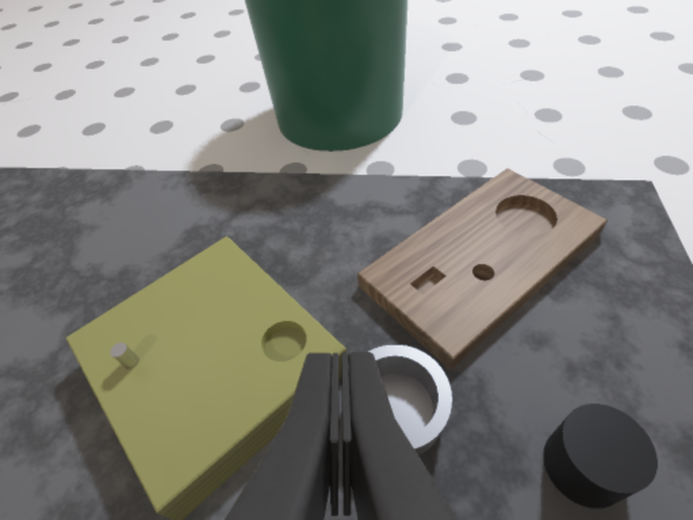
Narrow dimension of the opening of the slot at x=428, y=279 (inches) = 0.3 inches
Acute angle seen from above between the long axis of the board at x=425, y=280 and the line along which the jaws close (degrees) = 38 degrees
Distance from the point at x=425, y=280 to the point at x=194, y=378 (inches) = 3.6 inches
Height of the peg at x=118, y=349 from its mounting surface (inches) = 0.3 inches
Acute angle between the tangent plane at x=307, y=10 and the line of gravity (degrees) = 1 degree
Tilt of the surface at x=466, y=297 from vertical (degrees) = 90 degrees
